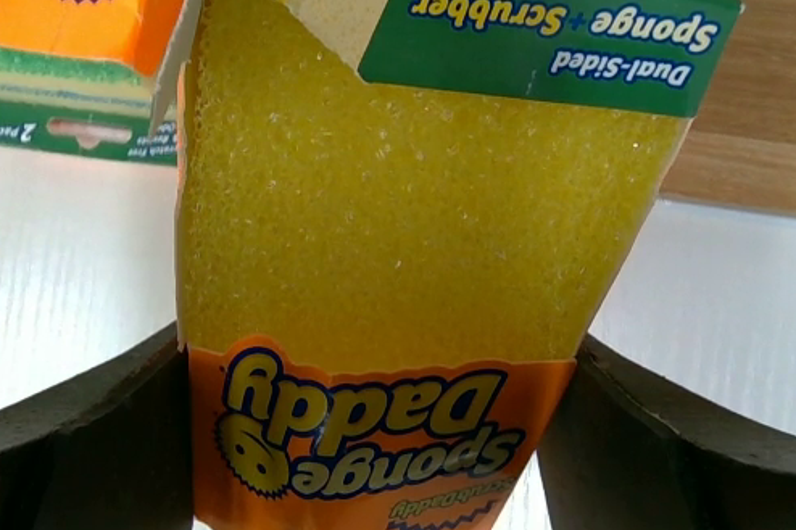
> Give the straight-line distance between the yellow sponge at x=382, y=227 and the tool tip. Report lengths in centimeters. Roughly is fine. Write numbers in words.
seven centimetres
